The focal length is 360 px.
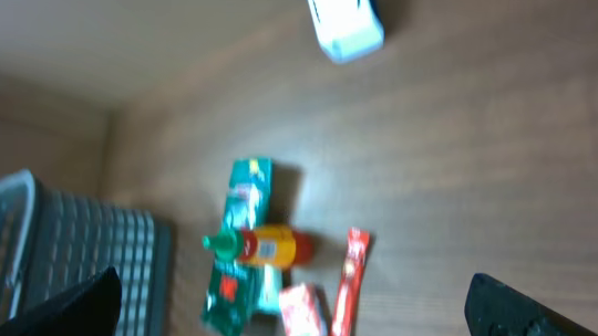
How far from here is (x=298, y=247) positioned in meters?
0.508

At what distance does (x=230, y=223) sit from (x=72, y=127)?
69.2cm

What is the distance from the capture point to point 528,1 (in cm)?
43.3

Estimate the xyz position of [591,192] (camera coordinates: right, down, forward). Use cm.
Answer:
(29.4, 2.5, 36.1)

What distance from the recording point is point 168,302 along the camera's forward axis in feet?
2.365

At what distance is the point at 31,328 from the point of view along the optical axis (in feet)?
0.211

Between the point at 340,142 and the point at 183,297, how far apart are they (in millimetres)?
436

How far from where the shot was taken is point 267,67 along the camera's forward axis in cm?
69.2

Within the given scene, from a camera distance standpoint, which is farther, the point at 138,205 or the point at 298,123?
the point at 138,205

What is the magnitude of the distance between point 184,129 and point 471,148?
0.608m

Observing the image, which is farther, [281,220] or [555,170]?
[281,220]

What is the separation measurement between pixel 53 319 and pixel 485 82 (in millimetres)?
488

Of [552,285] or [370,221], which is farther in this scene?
[370,221]

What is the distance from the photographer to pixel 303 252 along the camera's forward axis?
20.63 inches

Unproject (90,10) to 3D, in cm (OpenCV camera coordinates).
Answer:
(-40.0, -30.2, 66.9)

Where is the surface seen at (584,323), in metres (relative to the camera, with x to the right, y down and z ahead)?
(0.270, 0.147, 0.345)

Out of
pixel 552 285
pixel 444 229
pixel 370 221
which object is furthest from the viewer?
pixel 370 221

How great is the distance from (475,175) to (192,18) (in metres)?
0.583

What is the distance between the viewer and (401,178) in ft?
1.591

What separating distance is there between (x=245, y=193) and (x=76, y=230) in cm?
29.2

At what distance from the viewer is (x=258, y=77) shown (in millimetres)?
703

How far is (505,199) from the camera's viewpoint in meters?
0.405

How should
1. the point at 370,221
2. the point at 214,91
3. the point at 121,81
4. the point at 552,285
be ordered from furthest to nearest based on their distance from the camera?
the point at 121,81
the point at 214,91
the point at 370,221
the point at 552,285
